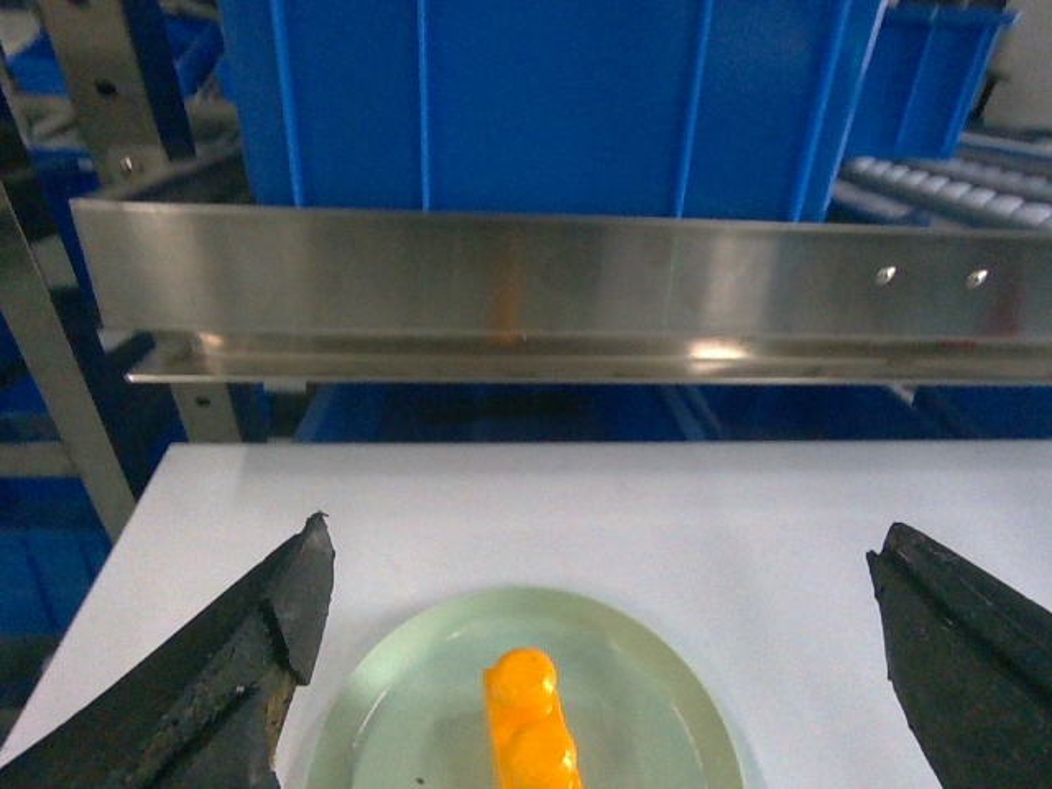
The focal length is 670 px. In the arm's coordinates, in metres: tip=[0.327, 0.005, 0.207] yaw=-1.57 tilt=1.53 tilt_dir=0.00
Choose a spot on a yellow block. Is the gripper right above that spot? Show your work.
Yellow block: pixel (530, 722)
Going straight down, the gripper lands: below the picture
Offset right in the picture ≈ -0.005 m
Offset up in the picture ≈ 0.078 m
Picture right, in the arm's axes = (cos(yaw), sin(yaw)) = (cos(-1.57), sin(-1.57)) = (0.001, -1.000)
Picture up, in the arm's axes = (-sin(yaw), cos(yaw)) = (1.000, 0.001)
Move = offset right · picture right + offset up · picture up = -0.005 · (0.001, -1.000) + 0.078 · (1.000, 0.001) = (0.078, 0.005) m
Target = tip + move = (0.327, 0.005) + (0.078, 0.005) = (0.405, 0.010) m
Length of the move = √(0.078² + 0.005²) = 0.078 m
Lined up (within 0.02 m)? 0.078 ≥ 0.02, so no
